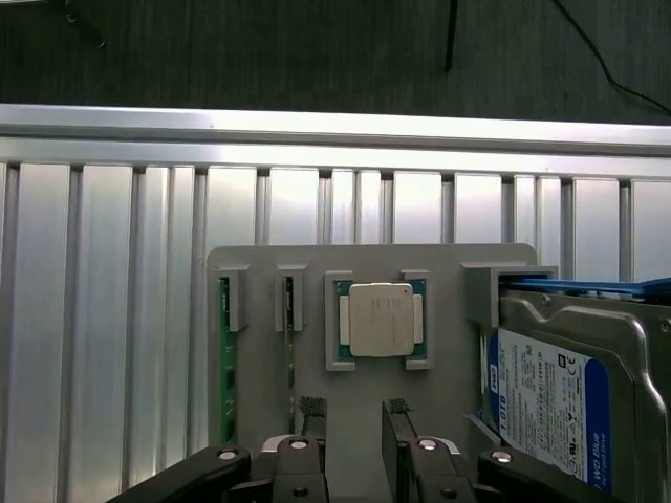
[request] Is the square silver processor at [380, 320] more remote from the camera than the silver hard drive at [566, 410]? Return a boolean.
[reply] true
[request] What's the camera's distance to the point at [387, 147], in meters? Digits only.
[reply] 0.273
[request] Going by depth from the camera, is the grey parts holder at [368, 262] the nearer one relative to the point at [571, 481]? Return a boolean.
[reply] false
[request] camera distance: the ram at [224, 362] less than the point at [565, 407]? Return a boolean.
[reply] false
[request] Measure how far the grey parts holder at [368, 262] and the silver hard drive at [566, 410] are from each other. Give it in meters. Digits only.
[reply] 0.132
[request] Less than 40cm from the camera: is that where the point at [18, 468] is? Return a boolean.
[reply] true
